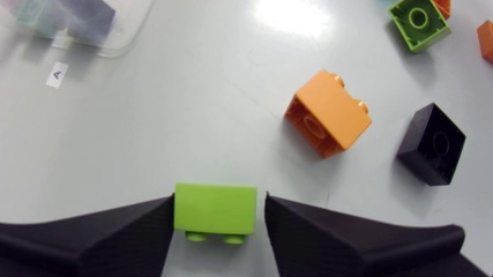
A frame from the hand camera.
The lime brick measures 18 mm across.
Physically, the lime brick is about 30 mm in length.
The camera is separated from the lime brick by 91 mm.
